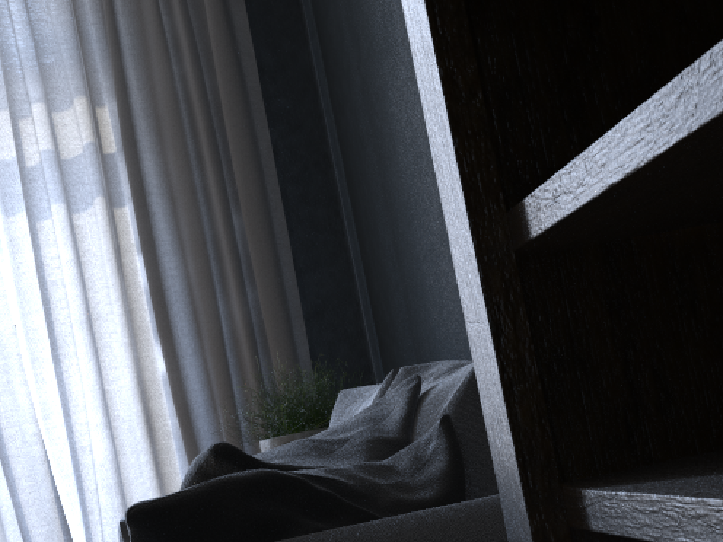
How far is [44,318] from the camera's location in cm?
435

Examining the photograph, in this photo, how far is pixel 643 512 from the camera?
86 cm

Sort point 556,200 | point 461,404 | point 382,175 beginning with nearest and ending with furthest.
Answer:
point 556,200 → point 461,404 → point 382,175

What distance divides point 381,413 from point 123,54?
114 inches

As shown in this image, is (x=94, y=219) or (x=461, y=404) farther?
(x=94, y=219)

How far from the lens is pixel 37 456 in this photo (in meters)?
4.25

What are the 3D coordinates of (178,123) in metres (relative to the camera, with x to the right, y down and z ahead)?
(-0.62, -0.50, 4.46)

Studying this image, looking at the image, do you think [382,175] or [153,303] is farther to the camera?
[153,303]

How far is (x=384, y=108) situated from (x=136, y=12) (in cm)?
133

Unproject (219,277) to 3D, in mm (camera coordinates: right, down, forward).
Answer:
(-484, 24, 4439)

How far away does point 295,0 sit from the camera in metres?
4.81

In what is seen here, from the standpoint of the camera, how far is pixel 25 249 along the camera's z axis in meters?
4.37

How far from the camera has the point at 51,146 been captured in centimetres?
445

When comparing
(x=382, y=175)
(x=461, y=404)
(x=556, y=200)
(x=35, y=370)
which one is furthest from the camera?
(x=35, y=370)

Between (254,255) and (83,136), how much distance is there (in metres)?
0.71

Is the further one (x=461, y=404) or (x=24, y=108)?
(x=24, y=108)

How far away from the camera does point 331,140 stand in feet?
15.5

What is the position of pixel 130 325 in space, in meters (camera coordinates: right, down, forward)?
(-0.77, 0.19, 4.37)

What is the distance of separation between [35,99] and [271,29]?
89cm

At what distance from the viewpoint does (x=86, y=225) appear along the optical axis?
4.38 metres

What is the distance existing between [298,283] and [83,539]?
1.16 metres

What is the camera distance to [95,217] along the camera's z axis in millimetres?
4411

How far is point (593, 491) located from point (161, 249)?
355cm
